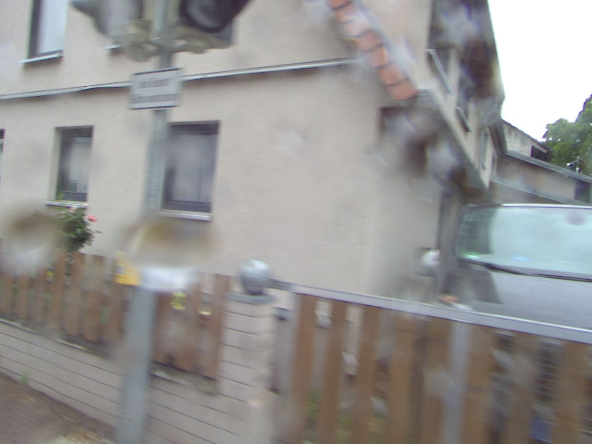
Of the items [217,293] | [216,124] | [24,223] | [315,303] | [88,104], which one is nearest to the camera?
[315,303]

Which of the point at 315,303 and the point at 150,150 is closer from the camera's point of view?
the point at 315,303

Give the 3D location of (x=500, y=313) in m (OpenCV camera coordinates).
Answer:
(1.02, 0.45, 2.39)

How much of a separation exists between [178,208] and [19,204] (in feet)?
9.18

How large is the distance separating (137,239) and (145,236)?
6.2 inches

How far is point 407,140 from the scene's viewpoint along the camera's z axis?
482 centimetres

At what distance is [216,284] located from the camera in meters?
4.62

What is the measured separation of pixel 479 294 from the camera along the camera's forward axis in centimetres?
234

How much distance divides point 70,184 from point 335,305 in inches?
166

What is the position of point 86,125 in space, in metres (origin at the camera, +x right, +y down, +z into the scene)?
(-2.69, -1.18, 5.69)

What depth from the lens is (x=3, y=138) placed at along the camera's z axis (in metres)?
6.70

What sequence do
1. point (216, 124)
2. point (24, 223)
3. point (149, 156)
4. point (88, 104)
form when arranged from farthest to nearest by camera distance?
point (24, 223), point (88, 104), point (149, 156), point (216, 124)

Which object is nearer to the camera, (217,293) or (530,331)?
(530,331)

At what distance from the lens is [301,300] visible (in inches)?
164

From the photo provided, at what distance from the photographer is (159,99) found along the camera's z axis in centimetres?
254

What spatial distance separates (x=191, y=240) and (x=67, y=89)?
2991 mm

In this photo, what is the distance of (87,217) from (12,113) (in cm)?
233

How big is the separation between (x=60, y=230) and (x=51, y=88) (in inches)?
102

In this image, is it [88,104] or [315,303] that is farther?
[88,104]

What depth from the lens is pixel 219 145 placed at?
4752 millimetres

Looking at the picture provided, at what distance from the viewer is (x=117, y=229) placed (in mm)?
5317

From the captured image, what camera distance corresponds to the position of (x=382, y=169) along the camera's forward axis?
4.17m

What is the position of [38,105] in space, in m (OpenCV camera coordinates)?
(-3.58, -1.56, 6.14)
